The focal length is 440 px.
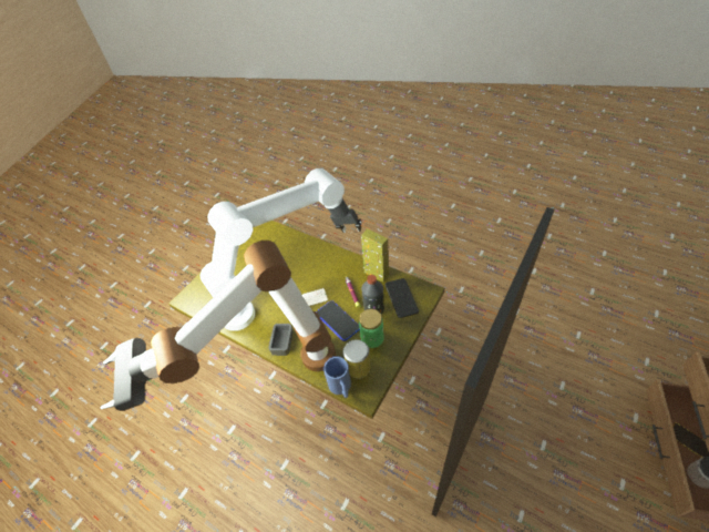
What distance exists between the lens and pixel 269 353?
141.4cm

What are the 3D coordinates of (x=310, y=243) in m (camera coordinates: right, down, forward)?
(-0.173, -0.090, 1.721)

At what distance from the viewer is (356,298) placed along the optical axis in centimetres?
150.9

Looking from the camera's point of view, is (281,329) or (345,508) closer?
(281,329)

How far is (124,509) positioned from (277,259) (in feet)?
4.828

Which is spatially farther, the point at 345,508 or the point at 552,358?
the point at 552,358

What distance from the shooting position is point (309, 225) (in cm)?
274.7

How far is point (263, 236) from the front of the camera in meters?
1.767

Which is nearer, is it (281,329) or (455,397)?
(281,329)

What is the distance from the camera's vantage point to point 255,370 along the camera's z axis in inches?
83.25

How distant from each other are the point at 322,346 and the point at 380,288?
266mm

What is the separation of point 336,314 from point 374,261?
0.741 ft

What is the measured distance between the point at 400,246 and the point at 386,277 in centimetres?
103.1

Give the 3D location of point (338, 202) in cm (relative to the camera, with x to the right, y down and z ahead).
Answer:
(-5.4, -21.4, 146.3)

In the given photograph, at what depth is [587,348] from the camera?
2.054m

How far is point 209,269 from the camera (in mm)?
1345

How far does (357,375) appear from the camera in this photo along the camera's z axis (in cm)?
131.1
